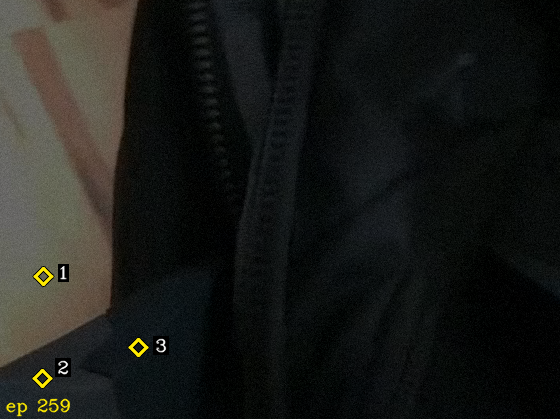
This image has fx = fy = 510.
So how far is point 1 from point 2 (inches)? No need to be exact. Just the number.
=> 5
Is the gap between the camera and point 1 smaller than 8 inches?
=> Yes.
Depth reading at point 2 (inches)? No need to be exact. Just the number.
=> 2
